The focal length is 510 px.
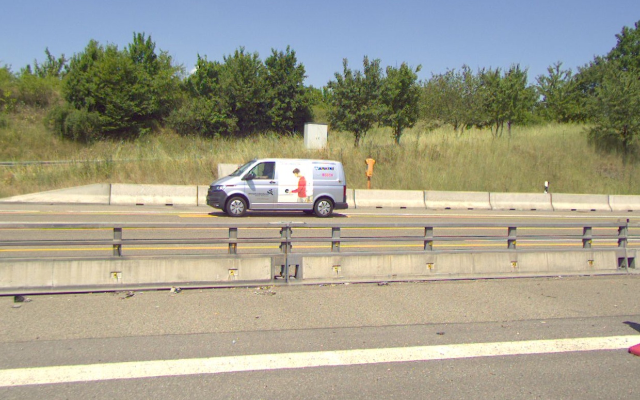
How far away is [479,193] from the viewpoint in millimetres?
25434

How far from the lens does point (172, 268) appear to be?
6477 mm

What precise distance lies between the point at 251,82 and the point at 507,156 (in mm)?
23682

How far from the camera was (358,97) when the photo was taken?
31693mm

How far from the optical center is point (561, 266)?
8671 mm

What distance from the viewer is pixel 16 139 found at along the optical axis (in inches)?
1332

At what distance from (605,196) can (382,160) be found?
11.4 metres

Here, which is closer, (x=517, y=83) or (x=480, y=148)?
(x=480, y=148)

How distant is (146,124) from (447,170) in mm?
23958

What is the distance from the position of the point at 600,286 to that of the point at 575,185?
25.8 meters

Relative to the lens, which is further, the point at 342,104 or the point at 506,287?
the point at 342,104

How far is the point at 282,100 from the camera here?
148ft

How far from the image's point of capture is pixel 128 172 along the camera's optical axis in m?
23.7

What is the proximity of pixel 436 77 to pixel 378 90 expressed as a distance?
7049 mm

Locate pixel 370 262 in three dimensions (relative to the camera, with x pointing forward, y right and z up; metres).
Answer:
(7.48, 0.71, -0.86)

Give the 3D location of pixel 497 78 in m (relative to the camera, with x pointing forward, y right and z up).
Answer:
(36.77, 12.35, 8.23)

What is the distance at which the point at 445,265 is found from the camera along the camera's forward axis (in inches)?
313

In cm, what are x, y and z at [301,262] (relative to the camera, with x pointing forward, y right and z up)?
(705, -27, -83)

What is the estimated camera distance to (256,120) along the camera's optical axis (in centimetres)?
4524

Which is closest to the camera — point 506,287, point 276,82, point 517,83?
point 506,287

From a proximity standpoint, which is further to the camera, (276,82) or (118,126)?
(276,82)

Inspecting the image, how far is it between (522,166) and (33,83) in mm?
34462

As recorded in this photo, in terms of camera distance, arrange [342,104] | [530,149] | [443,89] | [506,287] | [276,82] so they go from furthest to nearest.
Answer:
[276,82] → [443,89] → [530,149] → [342,104] → [506,287]
